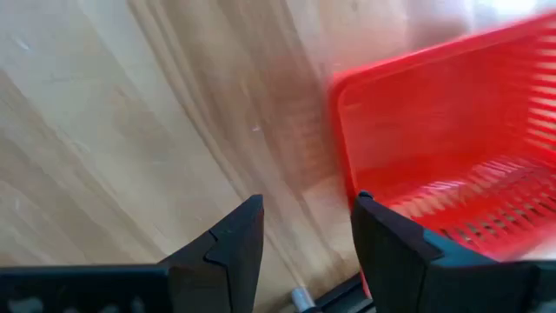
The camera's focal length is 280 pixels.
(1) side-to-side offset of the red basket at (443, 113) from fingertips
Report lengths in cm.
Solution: Right: 9.0 centimetres
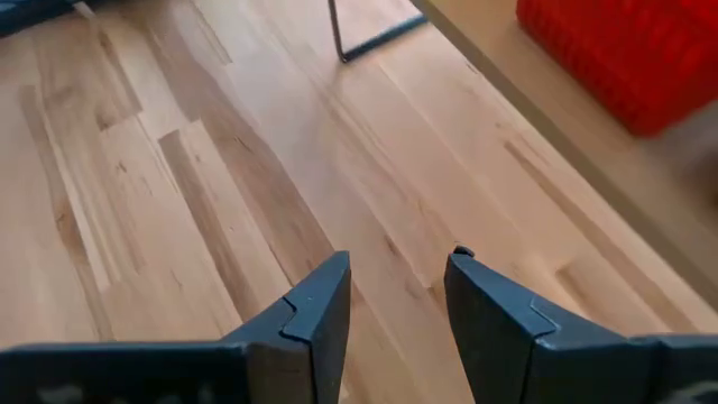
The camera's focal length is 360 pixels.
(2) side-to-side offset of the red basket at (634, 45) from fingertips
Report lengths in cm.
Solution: Right: 9.2 centimetres
